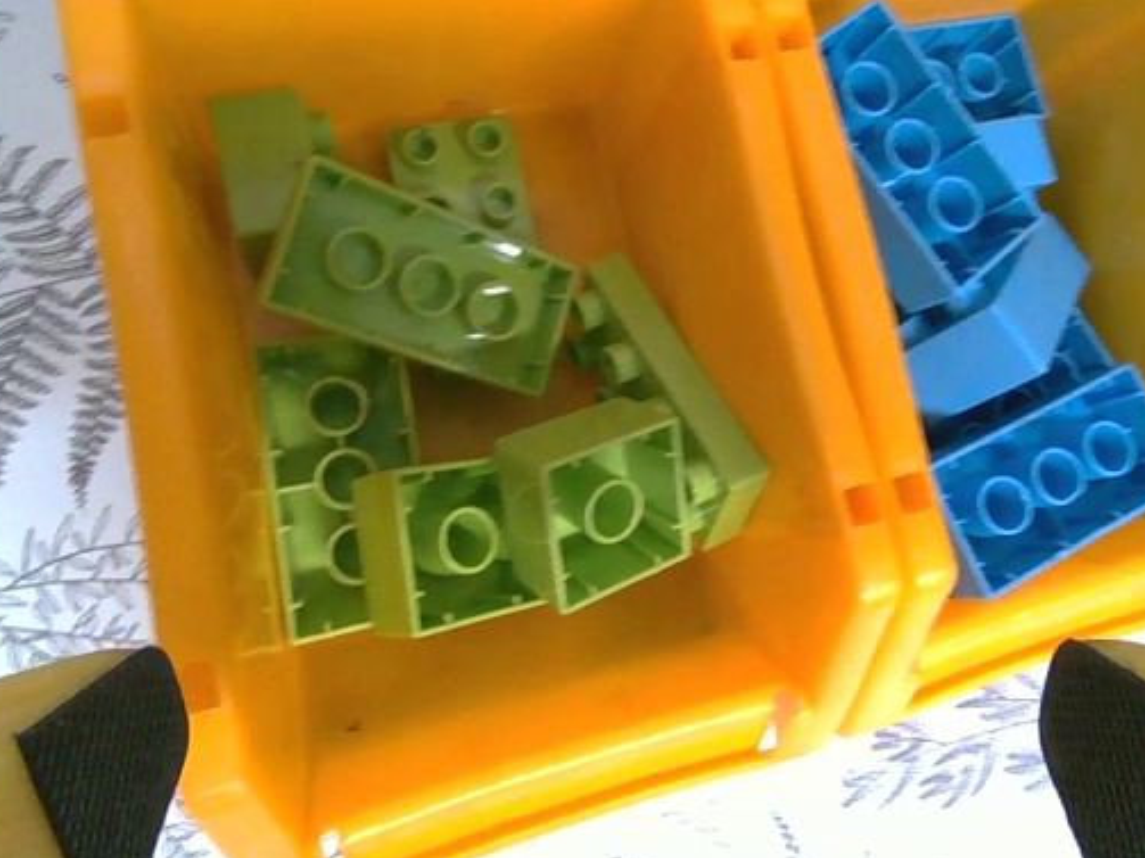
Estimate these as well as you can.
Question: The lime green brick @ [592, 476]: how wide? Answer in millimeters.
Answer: 35

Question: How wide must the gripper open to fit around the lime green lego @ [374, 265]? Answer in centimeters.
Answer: 3.2

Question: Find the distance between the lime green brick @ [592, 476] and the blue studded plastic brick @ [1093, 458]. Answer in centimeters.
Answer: 12.4

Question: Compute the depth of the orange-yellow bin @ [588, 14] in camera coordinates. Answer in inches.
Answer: 7.5

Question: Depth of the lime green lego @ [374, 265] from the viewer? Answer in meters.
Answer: 0.185

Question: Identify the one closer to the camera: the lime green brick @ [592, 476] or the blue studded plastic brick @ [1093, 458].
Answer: lime green brick

